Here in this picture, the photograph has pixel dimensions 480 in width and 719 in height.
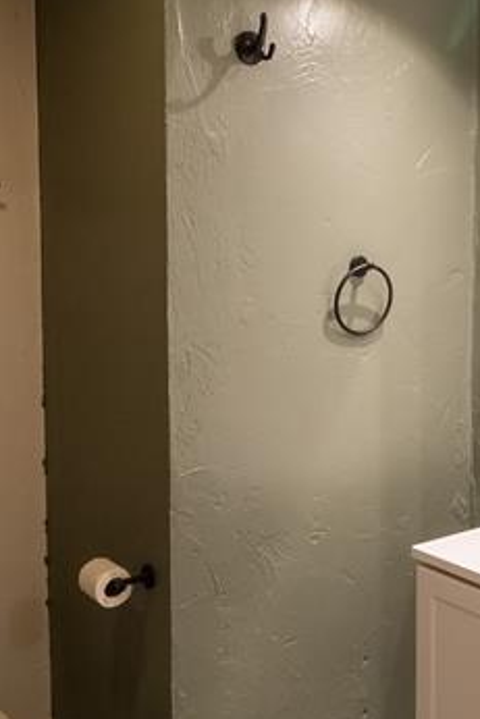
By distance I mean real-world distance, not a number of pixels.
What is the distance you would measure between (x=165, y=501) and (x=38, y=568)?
2.80ft

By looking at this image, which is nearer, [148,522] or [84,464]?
[148,522]

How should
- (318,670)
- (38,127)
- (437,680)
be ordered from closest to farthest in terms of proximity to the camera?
(437,680) < (318,670) < (38,127)

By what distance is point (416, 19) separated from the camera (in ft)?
5.81

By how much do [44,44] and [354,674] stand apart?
1.76m

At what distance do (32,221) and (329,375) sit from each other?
0.97 metres

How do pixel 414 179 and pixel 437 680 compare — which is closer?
pixel 437 680

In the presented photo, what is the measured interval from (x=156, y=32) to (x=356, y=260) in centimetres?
62

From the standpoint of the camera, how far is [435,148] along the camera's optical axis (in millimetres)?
1823

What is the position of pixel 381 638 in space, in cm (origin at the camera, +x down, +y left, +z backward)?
(68, -35, -180)

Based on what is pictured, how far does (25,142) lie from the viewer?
2.11m

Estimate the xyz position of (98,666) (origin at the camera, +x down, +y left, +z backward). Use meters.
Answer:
(0.75, 0.34, -1.87)

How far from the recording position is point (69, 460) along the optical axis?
2000mm

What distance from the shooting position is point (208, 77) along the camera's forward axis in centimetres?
148

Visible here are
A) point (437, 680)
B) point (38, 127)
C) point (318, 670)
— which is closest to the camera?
point (437, 680)

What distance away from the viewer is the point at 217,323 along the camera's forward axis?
152 centimetres

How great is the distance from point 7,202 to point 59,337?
1.28ft

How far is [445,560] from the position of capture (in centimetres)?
137

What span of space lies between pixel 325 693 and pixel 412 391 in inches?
28.9

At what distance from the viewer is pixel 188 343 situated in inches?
58.8

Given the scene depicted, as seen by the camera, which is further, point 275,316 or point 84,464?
point 84,464

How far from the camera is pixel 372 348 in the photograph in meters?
1.74

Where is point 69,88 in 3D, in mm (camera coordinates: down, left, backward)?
(-648, 399, -1894)
